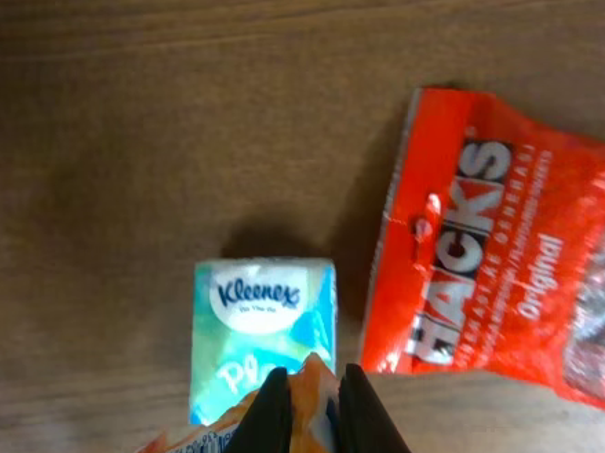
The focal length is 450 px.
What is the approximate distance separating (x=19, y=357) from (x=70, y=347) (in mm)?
26

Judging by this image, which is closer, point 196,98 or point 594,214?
point 594,214

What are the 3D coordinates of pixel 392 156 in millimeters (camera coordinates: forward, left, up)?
(188, -38, 30)

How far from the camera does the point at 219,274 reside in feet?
0.567

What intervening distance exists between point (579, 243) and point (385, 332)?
0.256 ft

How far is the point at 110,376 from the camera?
0.208m

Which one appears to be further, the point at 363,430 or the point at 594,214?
the point at 594,214

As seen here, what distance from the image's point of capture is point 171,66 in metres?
0.194

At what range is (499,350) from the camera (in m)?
0.164

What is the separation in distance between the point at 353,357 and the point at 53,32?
0.630ft

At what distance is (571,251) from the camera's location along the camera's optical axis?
15.4 cm

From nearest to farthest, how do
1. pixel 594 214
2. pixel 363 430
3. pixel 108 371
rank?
pixel 363 430 → pixel 594 214 → pixel 108 371

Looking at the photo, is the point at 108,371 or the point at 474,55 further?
the point at 108,371

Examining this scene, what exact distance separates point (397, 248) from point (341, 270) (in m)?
0.029

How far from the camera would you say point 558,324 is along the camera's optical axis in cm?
15.8

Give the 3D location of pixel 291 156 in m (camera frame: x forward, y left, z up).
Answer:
(0.192, 0.004, 0.030)

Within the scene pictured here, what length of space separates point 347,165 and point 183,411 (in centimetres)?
13.4

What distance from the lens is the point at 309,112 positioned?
19.0 cm

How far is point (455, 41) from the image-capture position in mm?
181

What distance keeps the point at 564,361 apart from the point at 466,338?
36 mm

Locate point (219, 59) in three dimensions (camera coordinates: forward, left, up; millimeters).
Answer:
(191, 35, 71)

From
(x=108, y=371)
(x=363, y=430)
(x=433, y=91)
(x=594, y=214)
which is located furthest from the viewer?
(x=108, y=371)

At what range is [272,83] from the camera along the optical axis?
0.190 m
